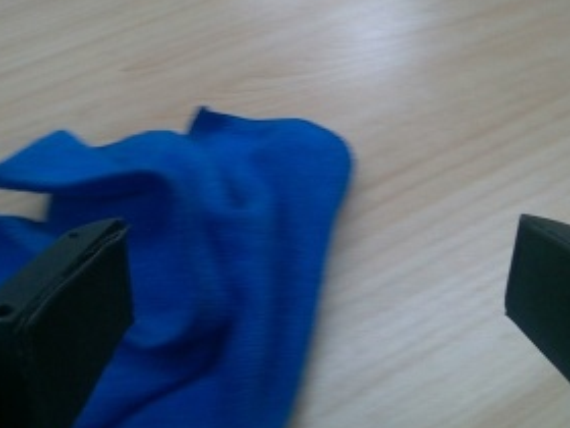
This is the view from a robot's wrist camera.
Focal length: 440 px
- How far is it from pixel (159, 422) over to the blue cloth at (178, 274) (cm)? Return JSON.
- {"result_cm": 5.6}
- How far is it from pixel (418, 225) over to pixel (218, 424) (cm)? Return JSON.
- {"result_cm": 11.3}
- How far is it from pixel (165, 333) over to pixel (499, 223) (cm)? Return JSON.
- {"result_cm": 14.5}
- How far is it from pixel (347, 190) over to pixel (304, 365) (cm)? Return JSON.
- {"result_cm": 8.2}
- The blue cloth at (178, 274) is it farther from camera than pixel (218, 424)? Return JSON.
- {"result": true}
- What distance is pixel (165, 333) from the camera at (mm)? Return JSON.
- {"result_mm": 167}
